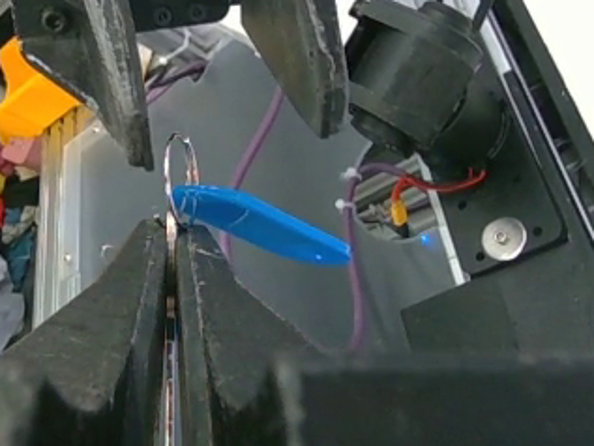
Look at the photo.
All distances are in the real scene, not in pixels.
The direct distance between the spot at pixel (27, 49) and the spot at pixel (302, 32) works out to 7.8 cm.
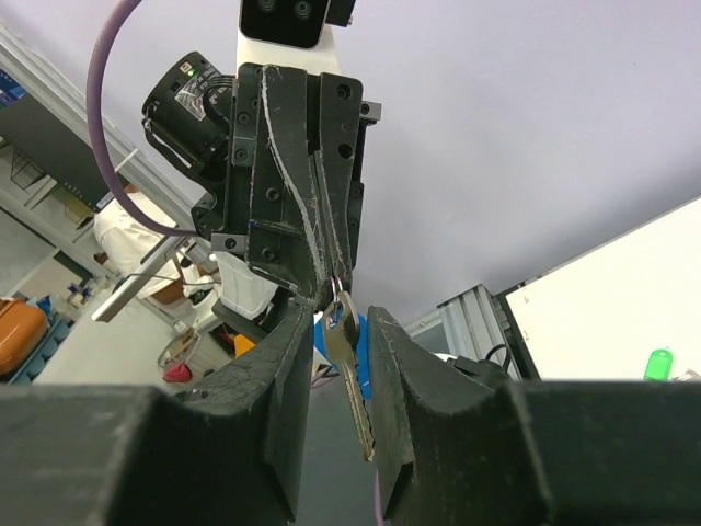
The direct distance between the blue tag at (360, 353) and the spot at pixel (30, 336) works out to 247.5 cm.
